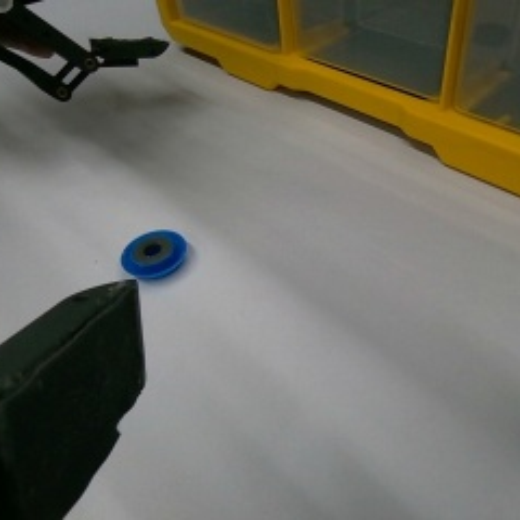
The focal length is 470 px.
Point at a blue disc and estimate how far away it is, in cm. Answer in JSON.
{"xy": [154, 252], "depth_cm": 21.9}
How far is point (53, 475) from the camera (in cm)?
6.4
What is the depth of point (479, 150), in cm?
23.8
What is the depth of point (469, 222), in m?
0.225
